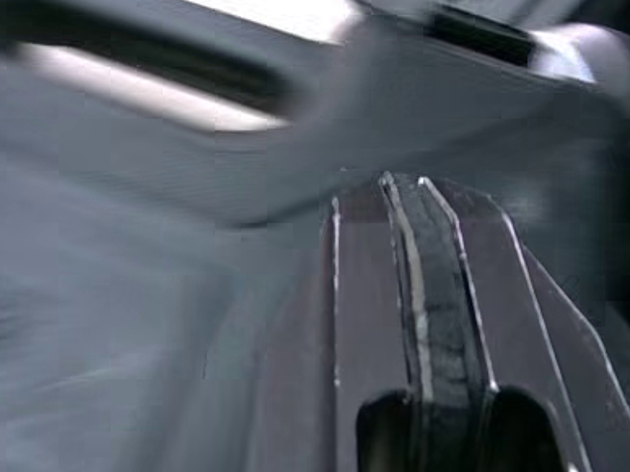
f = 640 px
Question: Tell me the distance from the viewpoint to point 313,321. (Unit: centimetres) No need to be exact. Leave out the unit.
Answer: 6

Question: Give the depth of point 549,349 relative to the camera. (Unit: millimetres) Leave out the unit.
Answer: 61

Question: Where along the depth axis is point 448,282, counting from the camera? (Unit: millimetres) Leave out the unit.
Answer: 66

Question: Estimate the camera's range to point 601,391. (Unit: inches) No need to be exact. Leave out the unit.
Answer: 2

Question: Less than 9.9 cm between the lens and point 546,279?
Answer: Yes.

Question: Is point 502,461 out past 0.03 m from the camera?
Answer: Yes.

